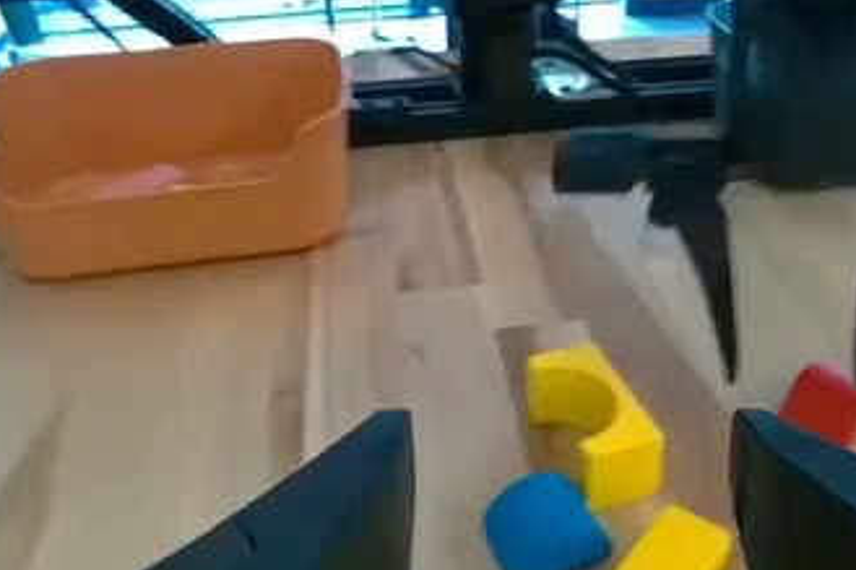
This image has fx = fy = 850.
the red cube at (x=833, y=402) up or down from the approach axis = down
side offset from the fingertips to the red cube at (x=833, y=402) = 12 centimetres to the right
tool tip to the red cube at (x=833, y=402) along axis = 20 centimetres
